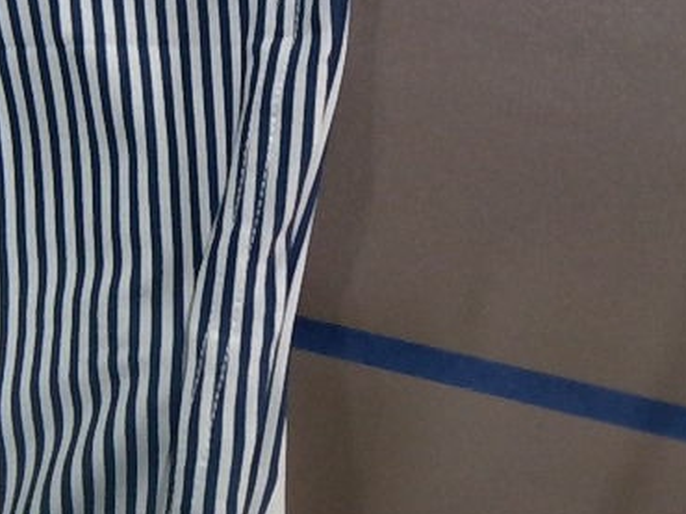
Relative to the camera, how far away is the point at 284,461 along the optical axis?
0.249m

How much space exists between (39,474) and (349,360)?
0.096 m

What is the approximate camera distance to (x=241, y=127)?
24.3 centimetres

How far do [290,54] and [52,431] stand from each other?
12.9 centimetres

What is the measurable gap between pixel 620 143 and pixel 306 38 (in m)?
0.094

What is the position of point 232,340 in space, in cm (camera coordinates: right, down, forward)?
(-3.1, 2.3, 23.7)

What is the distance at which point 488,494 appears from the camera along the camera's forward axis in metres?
0.252

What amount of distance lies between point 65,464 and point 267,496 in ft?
0.195

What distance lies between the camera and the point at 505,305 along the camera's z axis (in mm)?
251

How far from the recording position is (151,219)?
0.812ft

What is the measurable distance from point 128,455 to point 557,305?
0.427 feet

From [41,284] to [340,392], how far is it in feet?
0.310

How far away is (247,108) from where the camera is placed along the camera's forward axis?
24.3cm

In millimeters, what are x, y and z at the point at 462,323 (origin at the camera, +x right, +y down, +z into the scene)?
(34, 19, 251)

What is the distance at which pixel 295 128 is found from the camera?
0.783 ft

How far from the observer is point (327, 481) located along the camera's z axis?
25.2cm

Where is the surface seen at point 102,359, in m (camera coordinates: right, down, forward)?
(-0.070, 0.030, 0.246)

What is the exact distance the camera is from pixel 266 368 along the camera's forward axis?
9.30 inches
